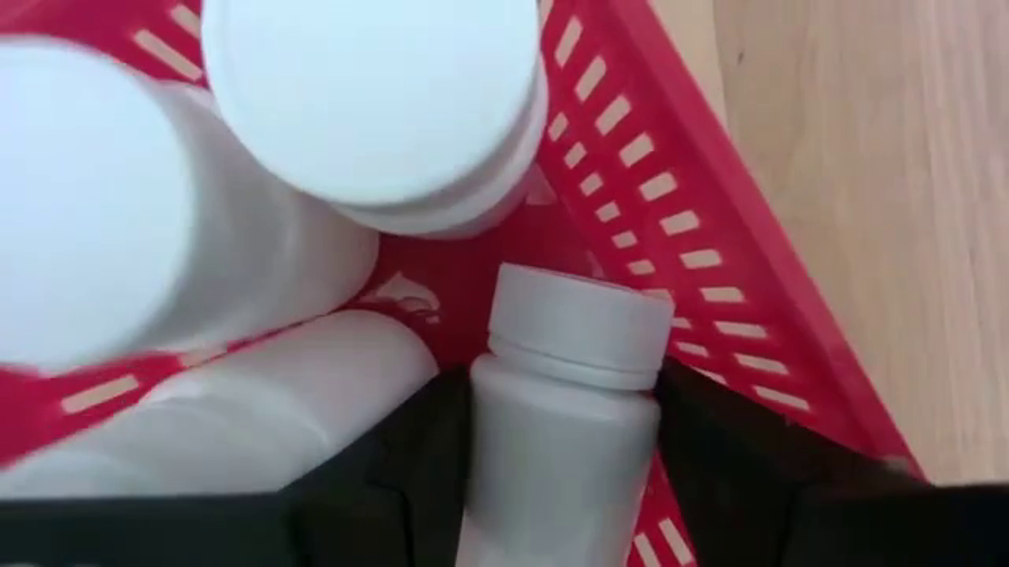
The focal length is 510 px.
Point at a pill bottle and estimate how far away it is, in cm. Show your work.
Position in the image: (562, 426)
Endpoints: (473, 414), (656, 434)
Apparent size = sqrt((656 - 473)^2 + (434 - 414)^2) = 184 px
Actual size: about 3.1 cm
Depth = focal length * actual size / apparent size = 510 * 3.1 / 184 = 8.6 cm
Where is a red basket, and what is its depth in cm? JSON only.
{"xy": [692, 237], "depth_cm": 8.3}
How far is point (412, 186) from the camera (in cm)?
5.3
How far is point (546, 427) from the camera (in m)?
0.081
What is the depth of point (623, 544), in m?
0.089
